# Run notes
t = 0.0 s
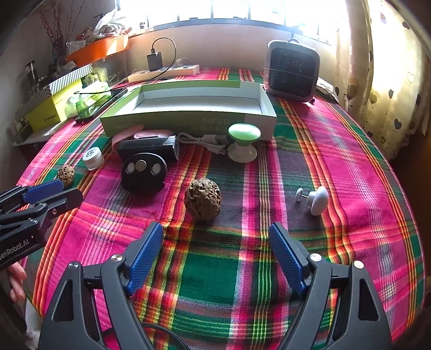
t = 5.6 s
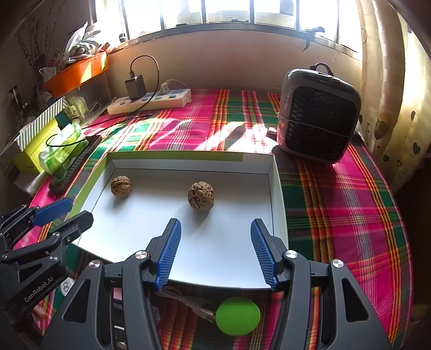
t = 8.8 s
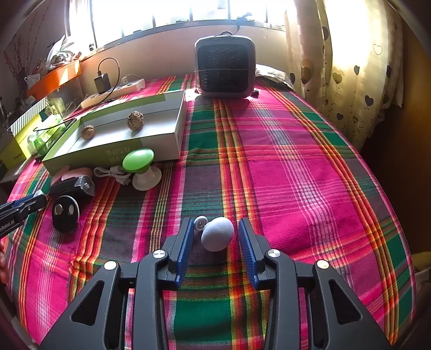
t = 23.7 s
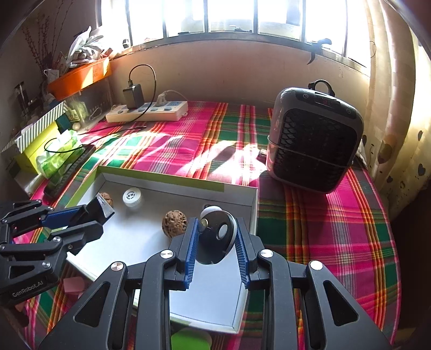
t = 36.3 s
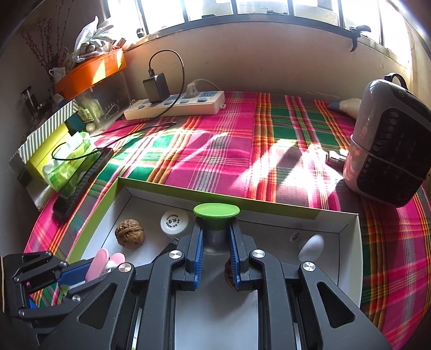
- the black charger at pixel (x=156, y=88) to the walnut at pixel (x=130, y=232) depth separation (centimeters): 18
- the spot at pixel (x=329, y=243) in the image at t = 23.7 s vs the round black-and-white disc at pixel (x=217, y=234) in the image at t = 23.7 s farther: spot at pixel (x=329, y=243) in the image at t = 23.7 s
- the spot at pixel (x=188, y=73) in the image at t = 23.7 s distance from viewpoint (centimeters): 43
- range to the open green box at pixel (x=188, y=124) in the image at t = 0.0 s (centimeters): 19
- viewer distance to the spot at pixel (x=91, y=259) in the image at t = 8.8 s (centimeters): 10
